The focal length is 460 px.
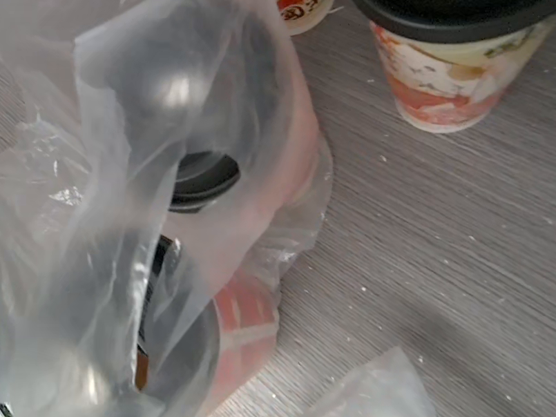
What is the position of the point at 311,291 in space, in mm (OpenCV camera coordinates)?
(19, 55, 347)

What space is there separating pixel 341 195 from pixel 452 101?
101mm

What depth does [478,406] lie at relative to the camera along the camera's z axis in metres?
0.317

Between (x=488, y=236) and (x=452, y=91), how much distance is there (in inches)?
4.32

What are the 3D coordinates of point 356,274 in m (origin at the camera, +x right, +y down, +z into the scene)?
(0.048, 0.041, 0.342)

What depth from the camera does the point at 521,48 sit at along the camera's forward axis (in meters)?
0.219

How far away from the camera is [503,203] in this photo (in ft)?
1.079

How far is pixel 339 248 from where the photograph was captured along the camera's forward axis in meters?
0.348

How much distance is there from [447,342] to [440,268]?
0.042m

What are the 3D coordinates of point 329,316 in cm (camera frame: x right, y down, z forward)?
(3.1, 6.9, 34.2)

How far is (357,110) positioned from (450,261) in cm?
11.1

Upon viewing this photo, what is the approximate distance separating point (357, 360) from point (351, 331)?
0.68 inches

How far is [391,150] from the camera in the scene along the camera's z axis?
34.8 cm

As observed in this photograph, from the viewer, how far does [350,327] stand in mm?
339

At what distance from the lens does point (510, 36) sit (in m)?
0.194

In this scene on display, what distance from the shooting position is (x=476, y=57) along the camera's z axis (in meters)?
0.211

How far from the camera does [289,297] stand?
350 mm

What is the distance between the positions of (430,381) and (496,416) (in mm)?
35
